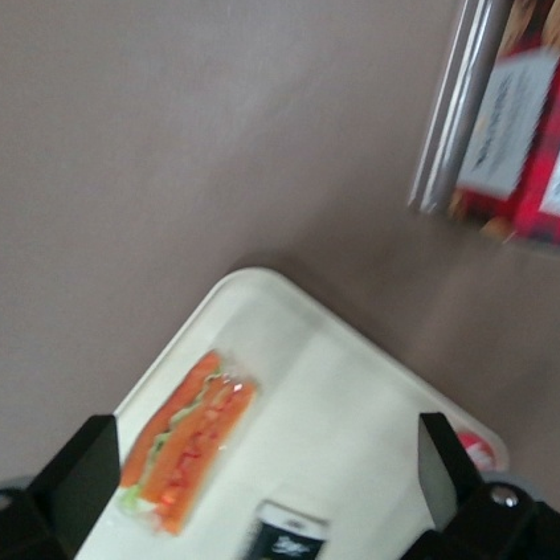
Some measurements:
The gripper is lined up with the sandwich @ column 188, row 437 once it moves 0.06 m to the left and 0.09 m down.
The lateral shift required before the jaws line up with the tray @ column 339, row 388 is 0.03 m to the right.
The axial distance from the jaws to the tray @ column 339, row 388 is 0.21 m.
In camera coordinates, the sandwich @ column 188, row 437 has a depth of 0.31 m.
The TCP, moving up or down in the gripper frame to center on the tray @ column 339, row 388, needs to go 0.08 m down.
